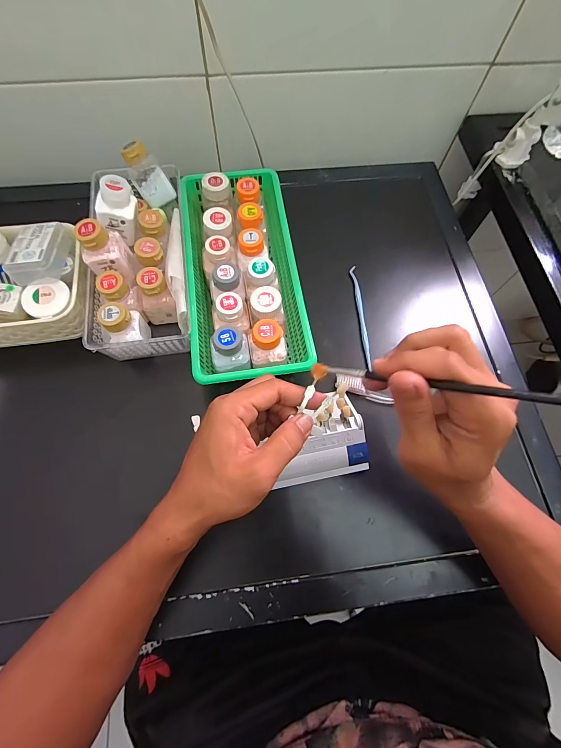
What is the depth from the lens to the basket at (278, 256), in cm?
41.4
